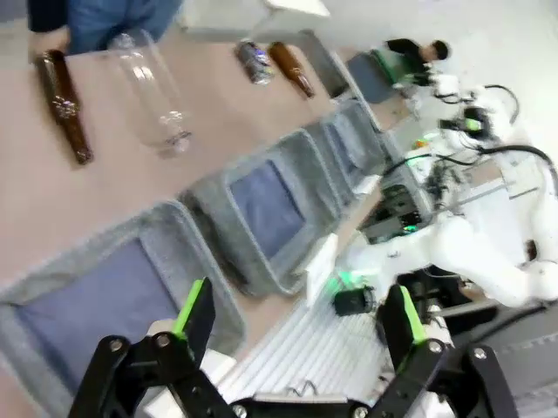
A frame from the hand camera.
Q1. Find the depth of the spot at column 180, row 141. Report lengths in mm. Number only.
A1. 483

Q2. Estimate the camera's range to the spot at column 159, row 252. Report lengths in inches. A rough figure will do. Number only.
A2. 17

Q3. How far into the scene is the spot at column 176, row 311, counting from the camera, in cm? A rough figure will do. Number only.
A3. 43

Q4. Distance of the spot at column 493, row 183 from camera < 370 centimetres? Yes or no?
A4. yes

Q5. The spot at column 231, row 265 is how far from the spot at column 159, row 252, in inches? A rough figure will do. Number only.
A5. 5

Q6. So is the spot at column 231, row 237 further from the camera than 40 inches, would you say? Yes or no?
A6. no

